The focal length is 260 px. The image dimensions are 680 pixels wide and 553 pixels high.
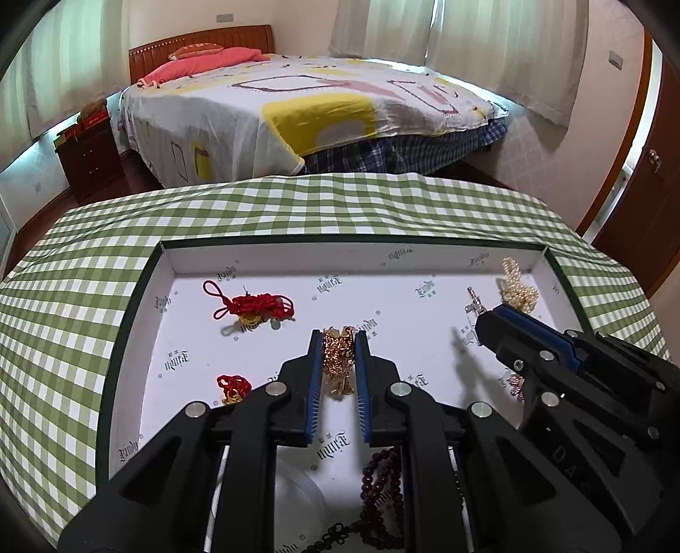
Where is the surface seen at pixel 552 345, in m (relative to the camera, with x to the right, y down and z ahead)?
(0.093, 0.031, 0.083)

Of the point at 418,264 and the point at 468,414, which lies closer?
the point at 468,414

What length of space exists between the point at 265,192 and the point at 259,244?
136 millimetres

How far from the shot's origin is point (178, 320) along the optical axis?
158 millimetres

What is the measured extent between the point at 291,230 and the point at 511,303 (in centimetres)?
19.2

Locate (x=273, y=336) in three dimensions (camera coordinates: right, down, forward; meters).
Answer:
(-0.042, 0.039, 0.160)

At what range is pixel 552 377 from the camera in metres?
0.065

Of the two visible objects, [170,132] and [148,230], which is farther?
[170,132]

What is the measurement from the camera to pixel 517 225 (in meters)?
0.314

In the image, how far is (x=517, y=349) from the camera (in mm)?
94

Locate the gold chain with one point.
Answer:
(338, 362)

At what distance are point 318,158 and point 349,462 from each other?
1.297 feet

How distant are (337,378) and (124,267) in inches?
8.57

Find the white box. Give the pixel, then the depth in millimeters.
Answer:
(140, 340), 130 millimeters

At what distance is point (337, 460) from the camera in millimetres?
114

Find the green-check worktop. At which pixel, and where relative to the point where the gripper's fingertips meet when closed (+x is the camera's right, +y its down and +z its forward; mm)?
(298, 204), offset (-44, -110, 143)

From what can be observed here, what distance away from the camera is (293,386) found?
0.274ft

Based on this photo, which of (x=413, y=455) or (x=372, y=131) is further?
(x=372, y=131)

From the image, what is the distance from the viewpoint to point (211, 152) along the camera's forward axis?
40.9 cm

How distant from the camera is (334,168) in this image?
43.0 cm
